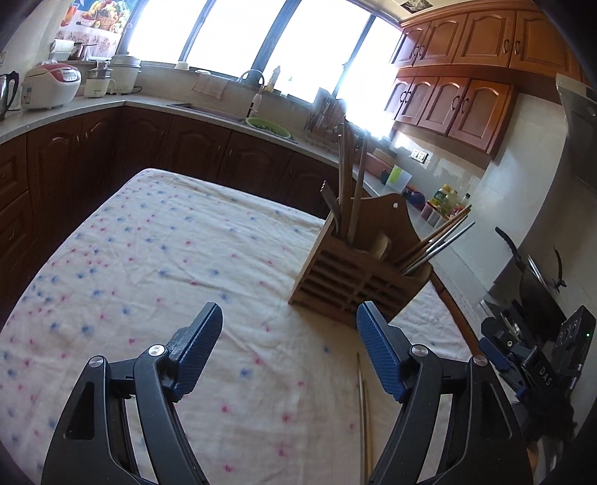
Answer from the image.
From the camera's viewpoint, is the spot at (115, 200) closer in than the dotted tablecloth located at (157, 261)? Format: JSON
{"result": false}

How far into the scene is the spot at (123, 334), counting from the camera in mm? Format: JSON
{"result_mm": 168}

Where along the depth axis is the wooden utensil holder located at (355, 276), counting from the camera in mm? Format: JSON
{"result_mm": 265}

